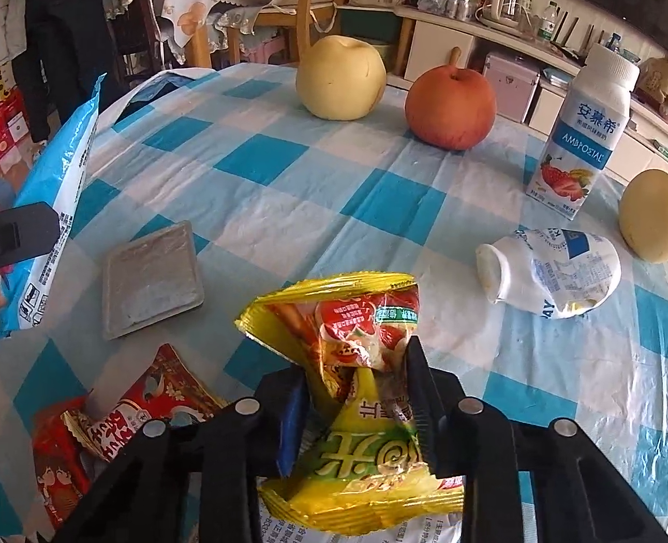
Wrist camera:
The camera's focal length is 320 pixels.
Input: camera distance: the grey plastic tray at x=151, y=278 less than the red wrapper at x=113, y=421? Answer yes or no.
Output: no
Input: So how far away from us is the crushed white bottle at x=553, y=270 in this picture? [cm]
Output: 14.5 centimetres
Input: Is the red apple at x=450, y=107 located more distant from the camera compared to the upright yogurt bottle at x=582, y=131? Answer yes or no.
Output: yes
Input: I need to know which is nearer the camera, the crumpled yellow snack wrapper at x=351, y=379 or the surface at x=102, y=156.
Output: the crumpled yellow snack wrapper at x=351, y=379
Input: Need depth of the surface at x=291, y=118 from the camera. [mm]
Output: 270 millimetres
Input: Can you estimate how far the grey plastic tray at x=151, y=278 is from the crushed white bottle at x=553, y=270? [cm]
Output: 21.9 centimetres
